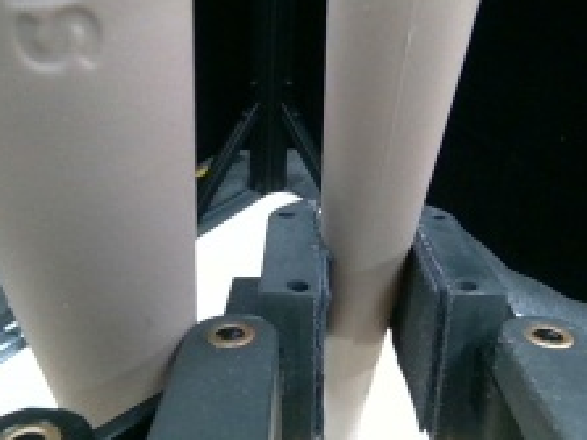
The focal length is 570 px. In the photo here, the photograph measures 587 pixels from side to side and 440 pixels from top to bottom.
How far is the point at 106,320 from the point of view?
0.241 feet

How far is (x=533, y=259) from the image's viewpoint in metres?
1.393

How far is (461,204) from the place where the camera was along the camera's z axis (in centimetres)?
147.1

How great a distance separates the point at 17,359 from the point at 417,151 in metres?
0.461

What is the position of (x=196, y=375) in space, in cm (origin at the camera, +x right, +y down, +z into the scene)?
(-1.1, 1.8, 6.7)

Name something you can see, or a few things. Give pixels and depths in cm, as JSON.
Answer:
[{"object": "narrower taupe handle", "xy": [380, 93], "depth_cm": 7.6}]

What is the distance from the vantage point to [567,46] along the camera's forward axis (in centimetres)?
110.0

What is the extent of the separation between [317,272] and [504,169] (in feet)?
4.417

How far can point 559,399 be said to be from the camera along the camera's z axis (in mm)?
60

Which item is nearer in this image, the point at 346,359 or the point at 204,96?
the point at 346,359

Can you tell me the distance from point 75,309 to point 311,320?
0.032 meters

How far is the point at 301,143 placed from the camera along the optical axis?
4.977 feet

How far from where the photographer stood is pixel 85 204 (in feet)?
0.235

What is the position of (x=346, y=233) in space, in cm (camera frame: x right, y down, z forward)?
(0.9, 0.2, 9.3)

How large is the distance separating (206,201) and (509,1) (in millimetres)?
856

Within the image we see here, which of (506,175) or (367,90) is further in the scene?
(506,175)

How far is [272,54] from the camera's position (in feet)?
4.648

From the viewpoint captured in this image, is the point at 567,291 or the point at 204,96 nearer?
the point at 567,291
